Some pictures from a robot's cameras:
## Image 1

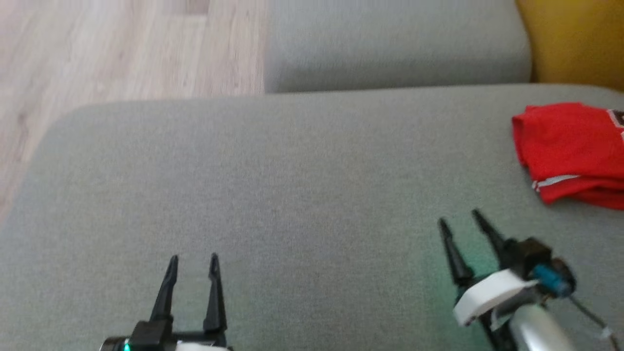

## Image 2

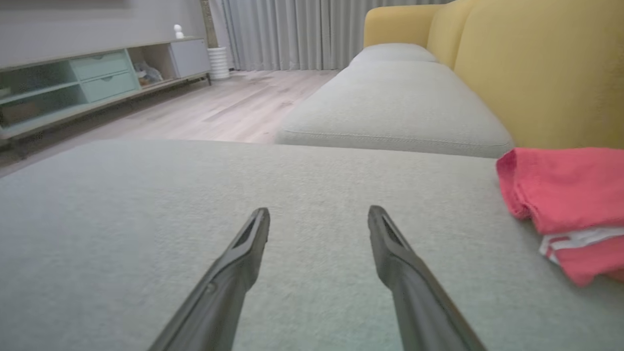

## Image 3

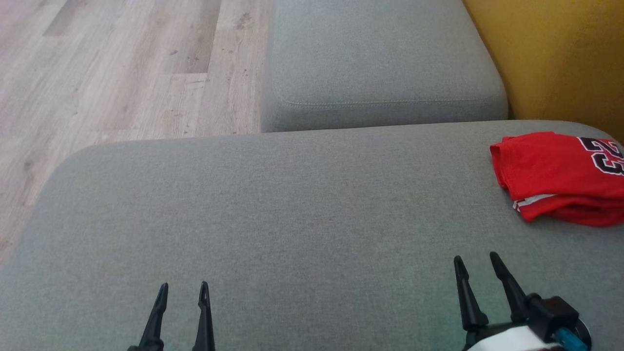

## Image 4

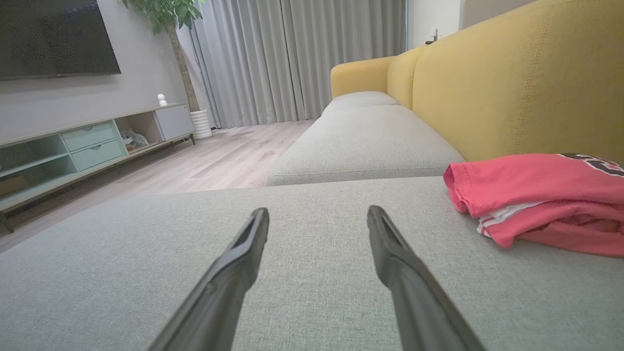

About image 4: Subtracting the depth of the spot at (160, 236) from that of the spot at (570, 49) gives 88 millimetres.
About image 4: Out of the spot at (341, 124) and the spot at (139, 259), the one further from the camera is the spot at (341, 124).
